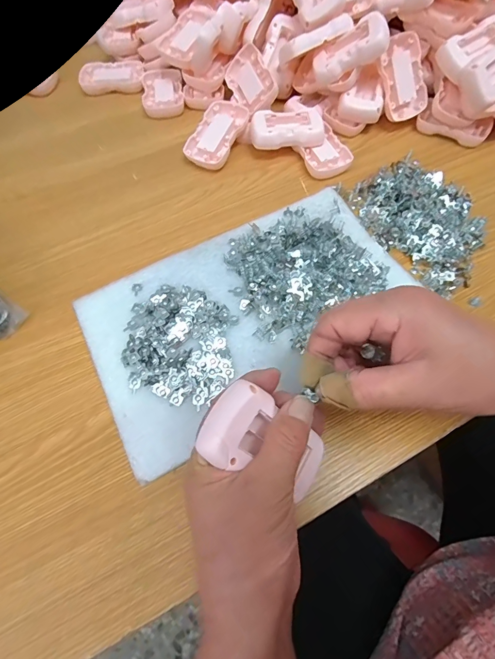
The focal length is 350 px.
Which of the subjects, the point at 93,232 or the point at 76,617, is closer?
the point at 76,617

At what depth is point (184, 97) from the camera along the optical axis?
0.479 meters

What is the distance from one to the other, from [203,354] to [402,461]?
18.5cm

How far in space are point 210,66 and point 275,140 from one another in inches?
6.55

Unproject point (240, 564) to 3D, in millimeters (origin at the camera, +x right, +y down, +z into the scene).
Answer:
(-3, 116, 172)

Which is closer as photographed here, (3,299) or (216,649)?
(216,649)

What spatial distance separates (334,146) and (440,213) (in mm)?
154

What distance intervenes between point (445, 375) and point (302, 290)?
0.163m

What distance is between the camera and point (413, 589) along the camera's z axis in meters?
0.314

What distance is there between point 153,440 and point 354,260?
0.250 meters

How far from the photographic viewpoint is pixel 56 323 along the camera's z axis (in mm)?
338

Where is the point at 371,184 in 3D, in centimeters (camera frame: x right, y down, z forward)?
(14.5, -16.9, 40.8)

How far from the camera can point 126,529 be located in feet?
0.857

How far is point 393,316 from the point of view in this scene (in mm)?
192

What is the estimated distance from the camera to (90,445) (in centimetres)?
29.1

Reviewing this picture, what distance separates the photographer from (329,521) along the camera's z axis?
0.416 meters

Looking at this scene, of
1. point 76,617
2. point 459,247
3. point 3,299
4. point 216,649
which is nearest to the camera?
point 216,649

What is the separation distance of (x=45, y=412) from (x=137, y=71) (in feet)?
1.650

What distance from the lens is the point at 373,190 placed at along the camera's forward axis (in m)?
0.408

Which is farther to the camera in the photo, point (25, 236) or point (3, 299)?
point (25, 236)

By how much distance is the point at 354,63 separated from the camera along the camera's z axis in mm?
410

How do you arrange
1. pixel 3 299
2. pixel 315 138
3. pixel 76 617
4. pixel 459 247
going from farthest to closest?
pixel 315 138 → pixel 459 247 → pixel 3 299 → pixel 76 617

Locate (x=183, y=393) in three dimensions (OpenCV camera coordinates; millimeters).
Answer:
(-54, 54, 294)
